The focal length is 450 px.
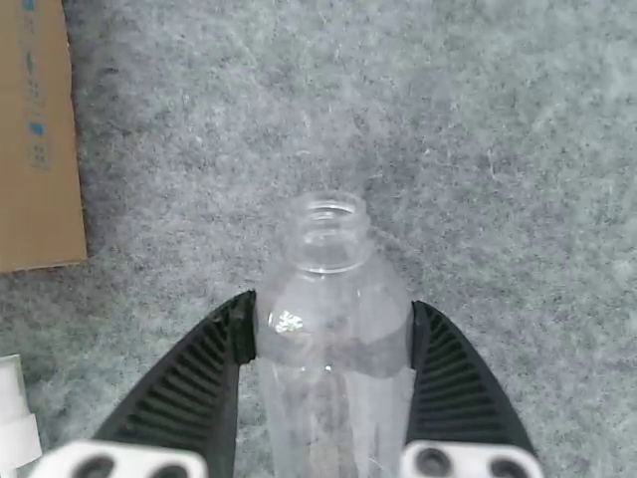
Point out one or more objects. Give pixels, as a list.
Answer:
- uncapped bottle (333, 344)

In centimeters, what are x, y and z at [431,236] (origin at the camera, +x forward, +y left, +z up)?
(20.2, -4.6, 0.1)

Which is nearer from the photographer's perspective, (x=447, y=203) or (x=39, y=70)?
(x=39, y=70)

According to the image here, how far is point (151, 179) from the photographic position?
0.20 meters

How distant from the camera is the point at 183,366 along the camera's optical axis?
0.10 metres

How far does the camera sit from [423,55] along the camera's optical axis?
0.667 feet

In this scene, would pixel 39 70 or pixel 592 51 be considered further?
pixel 592 51

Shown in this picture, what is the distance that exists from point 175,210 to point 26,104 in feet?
0.22

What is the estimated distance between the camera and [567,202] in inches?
8.07

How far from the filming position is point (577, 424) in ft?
0.67

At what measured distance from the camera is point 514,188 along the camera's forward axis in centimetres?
20.4

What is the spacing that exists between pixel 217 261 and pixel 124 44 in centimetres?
10.4

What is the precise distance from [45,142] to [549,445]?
9.63 inches

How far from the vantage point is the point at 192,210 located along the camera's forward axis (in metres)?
0.20

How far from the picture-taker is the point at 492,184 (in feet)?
0.67

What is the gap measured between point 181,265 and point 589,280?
0.18m

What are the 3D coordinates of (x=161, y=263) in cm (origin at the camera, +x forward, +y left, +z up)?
(19.7, 7.3, -1.0)

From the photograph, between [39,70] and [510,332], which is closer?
[39,70]
